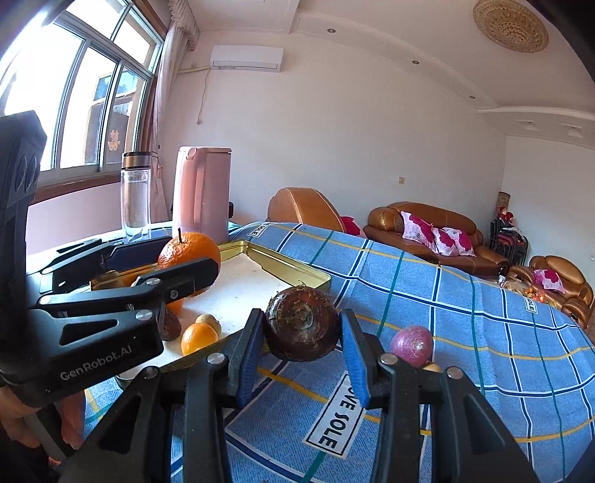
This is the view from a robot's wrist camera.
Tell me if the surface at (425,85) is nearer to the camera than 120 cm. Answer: no
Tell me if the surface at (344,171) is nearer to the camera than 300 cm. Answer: yes
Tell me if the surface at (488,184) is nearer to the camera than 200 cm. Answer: no
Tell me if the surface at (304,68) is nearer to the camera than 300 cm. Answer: yes
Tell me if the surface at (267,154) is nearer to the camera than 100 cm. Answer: no
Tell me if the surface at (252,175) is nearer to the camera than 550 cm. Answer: yes
